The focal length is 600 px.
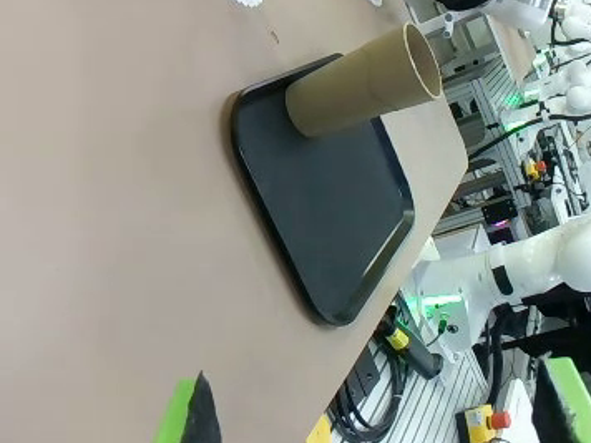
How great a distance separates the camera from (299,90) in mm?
643

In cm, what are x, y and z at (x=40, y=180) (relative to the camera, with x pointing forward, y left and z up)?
(37.7, 17.1, 2.4)

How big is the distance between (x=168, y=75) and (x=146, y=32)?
4.3 cm

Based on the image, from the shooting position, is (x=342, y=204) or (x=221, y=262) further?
(x=342, y=204)

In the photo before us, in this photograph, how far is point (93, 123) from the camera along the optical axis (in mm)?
428

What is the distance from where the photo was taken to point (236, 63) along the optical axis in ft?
1.976

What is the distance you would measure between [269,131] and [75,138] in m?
0.247

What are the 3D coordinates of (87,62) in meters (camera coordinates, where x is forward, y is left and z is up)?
(0.435, 0.163, 0.119)

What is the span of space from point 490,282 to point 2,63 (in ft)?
3.070

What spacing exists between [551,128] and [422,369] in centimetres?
217.7

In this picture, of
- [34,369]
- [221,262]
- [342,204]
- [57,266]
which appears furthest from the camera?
[342,204]

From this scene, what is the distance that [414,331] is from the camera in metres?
1.049

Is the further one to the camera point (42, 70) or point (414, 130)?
point (414, 130)

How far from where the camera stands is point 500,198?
8.665 feet

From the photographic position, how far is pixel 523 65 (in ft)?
8.159

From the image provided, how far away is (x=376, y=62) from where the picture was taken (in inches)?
22.90

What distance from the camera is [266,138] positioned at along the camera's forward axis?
610mm

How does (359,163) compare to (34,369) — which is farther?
(359,163)

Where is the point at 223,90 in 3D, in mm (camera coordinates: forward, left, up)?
(571, 71, 126)

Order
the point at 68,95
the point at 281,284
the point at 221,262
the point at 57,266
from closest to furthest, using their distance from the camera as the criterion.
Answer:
1. the point at 57,266
2. the point at 68,95
3. the point at 221,262
4. the point at 281,284

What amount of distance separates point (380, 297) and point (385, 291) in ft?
0.061

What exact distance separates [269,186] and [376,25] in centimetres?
50.0

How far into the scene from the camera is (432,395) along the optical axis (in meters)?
1.095
